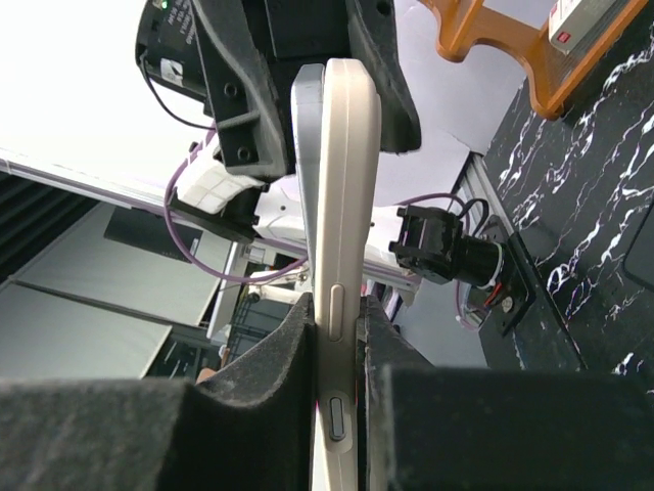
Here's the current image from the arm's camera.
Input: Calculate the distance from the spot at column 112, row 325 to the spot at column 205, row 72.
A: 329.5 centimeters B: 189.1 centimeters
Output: A
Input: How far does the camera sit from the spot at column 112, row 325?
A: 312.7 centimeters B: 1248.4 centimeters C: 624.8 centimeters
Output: A
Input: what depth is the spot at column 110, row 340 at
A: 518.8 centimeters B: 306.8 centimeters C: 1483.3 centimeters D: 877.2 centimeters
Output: B
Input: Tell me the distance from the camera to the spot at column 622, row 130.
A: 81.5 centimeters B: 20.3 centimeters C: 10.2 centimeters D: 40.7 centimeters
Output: D
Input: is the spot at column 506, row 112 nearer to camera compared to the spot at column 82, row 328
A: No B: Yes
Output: B
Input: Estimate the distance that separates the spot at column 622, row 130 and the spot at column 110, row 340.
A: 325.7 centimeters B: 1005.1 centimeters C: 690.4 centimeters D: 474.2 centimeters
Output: A
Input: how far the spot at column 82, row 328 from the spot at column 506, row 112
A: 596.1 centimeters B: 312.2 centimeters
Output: B
